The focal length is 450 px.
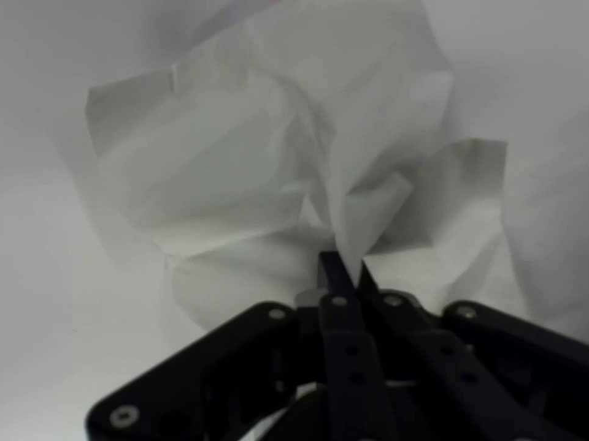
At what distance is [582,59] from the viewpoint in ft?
0.505

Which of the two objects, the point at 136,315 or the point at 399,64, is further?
the point at 136,315

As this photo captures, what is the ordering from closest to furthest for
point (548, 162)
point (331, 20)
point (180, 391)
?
point (180, 391)
point (331, 20)
point (548, 162)

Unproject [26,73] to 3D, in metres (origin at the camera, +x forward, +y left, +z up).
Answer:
(0.155, 0.096, 0.053)

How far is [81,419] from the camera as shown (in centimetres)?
20.1

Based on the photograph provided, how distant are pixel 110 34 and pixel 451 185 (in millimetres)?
127

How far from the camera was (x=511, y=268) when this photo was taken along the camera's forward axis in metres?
0.173

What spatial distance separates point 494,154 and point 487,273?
43mm

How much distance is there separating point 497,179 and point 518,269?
0.128 ft

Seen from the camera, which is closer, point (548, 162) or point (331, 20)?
point (331, 20)

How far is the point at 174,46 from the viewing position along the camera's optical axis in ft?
0.500

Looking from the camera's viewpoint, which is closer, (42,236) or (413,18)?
(413,18)

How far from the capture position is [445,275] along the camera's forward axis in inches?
6.35

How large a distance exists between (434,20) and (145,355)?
0.169m

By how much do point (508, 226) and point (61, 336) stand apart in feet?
0.608

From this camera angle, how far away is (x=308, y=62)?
0.145 metres

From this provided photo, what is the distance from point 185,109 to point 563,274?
0.495ft

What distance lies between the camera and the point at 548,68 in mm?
155

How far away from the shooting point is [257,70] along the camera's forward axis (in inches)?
5.72

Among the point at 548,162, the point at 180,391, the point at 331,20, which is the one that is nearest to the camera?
the point at 180,391

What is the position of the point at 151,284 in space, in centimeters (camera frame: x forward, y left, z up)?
(17.9, 5.8, -2.6)

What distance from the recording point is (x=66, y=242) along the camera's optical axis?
17.4cm

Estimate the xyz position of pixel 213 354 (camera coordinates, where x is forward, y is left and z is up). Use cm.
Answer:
(10.2, 1.9, -3.1)
